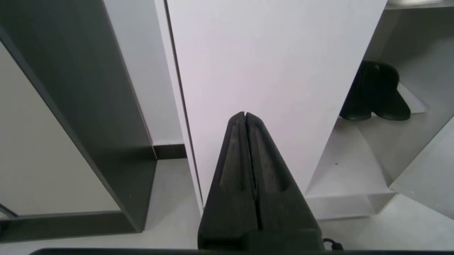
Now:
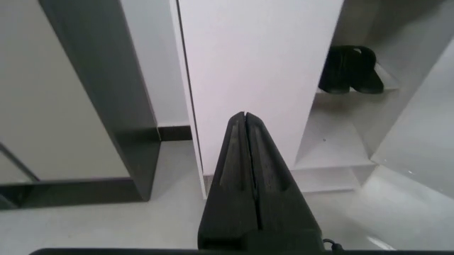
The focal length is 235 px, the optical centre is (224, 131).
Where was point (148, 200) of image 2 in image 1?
[142, 230]
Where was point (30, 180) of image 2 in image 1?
[6, 216]
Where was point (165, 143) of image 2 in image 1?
[162, 162]
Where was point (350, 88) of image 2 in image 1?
[372, 114]
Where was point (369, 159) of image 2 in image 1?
[388, 186]
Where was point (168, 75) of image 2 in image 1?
[164, 92]
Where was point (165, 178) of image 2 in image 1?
[161, 202]
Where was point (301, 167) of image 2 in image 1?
[312, 196]
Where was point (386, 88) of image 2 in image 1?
[412, 112]
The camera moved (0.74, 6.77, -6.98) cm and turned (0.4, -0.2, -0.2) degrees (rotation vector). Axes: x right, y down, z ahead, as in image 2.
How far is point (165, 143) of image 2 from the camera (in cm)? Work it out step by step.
Same point in image 1: (162, 162)
Lens distortion: small
Without the rotation = (162, 162) rotated by (-0.4, 0.2, 0.2) degrees = (163, 163)
Parallax in y = 163 − 143 = 20 px
Pixels from centre = 163 − 131 = 32 px
Depth = (focal length × move down − pixels from centre × move ahead) / parallax = (235 × 6.77 − 32 × (-6.98)) / 20 = (1590.95 − (-223.36)) / 20 = 1814.31 / 20 = 90.7 cm
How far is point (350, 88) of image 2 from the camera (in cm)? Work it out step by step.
Same point in image 1: (372, 114)
Lens distortion: small
Without the rotation = (372, 114) rotated by (-0.4, 0.2, 0.2) degrees = (373, 116)
Parallax in y = 116 − 88 = 28 px
Pixels from centre = 116 − 131 = -15 px
Depth = (focal length × move down − pixels from centre × move ahead) / parallax = (235 × 6.77 − (-15) × (-6.98)) / 28 = (1590.95 − 104.7) / 28 = 1486.25 / 28 = 53.1 cm
